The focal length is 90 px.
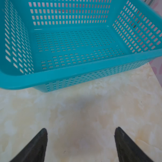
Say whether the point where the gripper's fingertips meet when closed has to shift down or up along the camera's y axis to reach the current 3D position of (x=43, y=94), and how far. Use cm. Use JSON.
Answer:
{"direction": "up", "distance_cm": 2.4}

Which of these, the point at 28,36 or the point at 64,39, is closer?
the point at 28,36

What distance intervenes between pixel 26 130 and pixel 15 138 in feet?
0.059

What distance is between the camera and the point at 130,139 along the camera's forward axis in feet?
0.244

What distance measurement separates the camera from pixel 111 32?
1.097 ft

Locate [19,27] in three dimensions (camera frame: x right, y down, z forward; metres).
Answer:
(-0.129, -0.106, 0.191)

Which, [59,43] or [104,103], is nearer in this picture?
[104,103]

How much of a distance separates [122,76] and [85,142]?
0.182 meters

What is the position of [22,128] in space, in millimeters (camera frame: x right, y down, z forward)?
(-101, 77, 157)

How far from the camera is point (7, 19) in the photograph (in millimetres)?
148

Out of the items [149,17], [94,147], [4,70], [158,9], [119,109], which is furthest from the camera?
[158,9]

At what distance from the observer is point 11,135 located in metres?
0.150

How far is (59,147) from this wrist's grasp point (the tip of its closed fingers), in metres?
0.089

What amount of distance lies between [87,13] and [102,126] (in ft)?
1.010

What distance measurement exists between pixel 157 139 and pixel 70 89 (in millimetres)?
211

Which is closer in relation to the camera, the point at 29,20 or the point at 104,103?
the point at 104,103

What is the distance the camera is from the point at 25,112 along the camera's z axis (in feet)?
0.554

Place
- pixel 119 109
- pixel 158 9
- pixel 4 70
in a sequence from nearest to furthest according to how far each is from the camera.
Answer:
1. pixel 4 70
2. pixel 119 109
3. pixel 158 9

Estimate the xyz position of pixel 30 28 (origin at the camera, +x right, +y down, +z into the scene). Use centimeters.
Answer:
(-14.1, -14.0, 25.5)

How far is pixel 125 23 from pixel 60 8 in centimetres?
21.0

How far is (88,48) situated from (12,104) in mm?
225

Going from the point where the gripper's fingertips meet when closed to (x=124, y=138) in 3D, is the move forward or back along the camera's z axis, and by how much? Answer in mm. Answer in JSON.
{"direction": "back", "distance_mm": 18}

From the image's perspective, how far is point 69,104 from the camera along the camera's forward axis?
19.1 centimetres

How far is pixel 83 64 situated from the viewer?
4.32 inches

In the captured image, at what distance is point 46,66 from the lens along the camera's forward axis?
21.6 centimetres

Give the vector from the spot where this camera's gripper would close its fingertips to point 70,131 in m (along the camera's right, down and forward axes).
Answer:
(-0.018, 0.038, 0.074)

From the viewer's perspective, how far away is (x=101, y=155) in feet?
0.525
